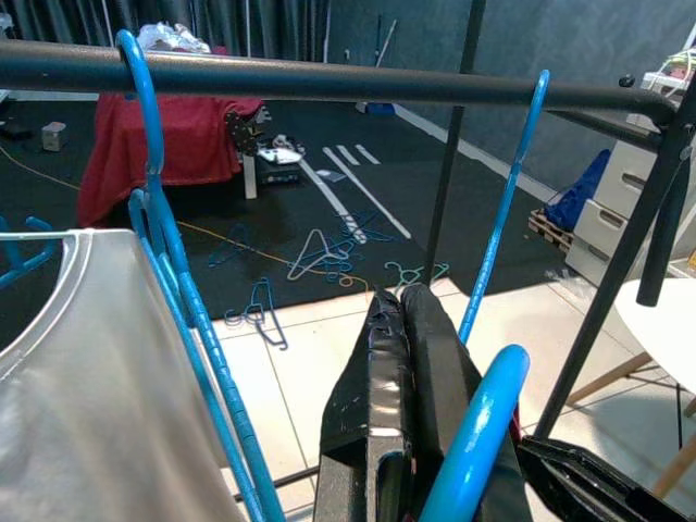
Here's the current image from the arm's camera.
Input: For this photo, is pixel <543, 238> or pixel <106, 287> closer to the camera?
Output: pixel <106, 287>
Input: Need depth of pixel <505, 85> from the camera. [centimeters] Number only.
Output: 28.6
Input: Compute the depth of pixel <286, 282> in camera coordinates. [centimeters] Number only.
Output: 143.5
Input: Give the depth of pixel <455, 392> relative to the camera. [centimeters] Number only.
Output: 6.7
Input: What's the depth of pixel <63, 320> in this frame? [centimeters] Number only.
Output: 29.8
Input: Depth of pixel <245, 307> from the viewer? [centimeters] Number only.
Output: 132.1
Input: how far apart pixel <106, 287> and pixel <245, 307>
[centimeters] Number only.
Output: 100.1
Input: Pixel <63, 320> is how far from pixel <455, 392>? [centimeters] Number only.
Output: 31.4
